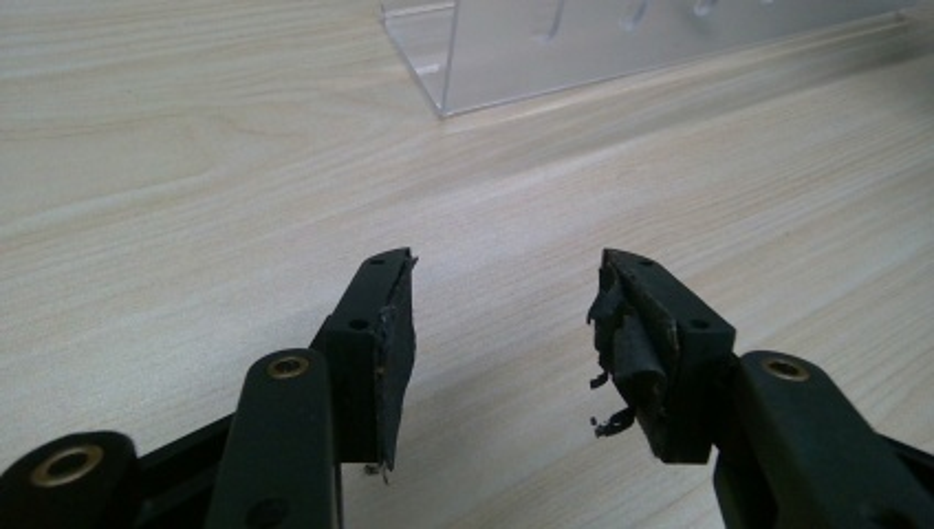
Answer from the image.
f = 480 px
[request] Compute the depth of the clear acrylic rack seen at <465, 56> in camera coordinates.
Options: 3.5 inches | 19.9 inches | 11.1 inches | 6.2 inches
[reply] 6.2 inches
